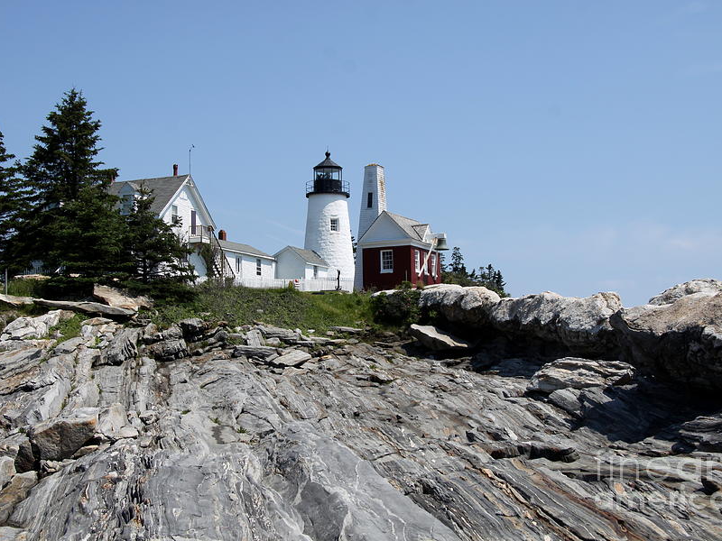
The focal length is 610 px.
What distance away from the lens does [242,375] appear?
18604mm

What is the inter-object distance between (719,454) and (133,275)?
76.7 feet

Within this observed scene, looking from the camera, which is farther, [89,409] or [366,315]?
[366,315]

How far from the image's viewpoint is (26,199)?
30483mm

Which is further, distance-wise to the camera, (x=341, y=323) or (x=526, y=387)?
(x=341, y=323)

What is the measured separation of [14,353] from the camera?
1909cm

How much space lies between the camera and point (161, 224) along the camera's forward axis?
27.8 metres

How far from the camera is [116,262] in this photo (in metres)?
26.7

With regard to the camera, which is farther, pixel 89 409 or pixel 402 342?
pixel 402 342

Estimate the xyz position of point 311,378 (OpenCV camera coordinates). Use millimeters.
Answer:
(-1545, 3385, 19157)

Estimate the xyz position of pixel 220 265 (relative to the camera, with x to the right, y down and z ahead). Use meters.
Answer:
(-8.06, -0.28, 35.01)

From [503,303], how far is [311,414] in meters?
11.4

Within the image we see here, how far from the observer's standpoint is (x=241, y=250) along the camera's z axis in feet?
135

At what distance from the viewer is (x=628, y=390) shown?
16451 mm

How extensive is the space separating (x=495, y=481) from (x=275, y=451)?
433cm

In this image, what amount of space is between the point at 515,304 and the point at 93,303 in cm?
1666

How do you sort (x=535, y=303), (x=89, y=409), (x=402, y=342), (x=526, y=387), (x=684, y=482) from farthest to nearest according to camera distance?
(x=402, y=342)
(x=535, y=303)
(x=526, y=387)
(x=89, y=409)
(x=684, y=482)

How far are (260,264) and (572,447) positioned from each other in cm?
3290

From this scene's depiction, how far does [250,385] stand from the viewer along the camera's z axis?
1759 centimetres

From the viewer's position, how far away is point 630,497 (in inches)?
399

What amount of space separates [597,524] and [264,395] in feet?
32.5

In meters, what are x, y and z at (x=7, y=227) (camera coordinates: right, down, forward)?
(-17.28, -2.09, 29.70)

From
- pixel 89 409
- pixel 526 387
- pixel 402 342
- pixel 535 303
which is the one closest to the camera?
pixel 89 409
